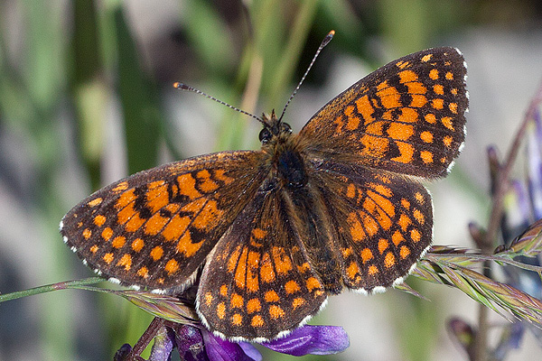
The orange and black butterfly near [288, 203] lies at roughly 98 mm from the camera.
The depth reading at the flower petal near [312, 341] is 85 mm.
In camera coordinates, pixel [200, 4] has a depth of 130 mm.
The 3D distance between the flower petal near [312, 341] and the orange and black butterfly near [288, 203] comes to 17 mm.
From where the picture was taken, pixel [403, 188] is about 96 mm away.
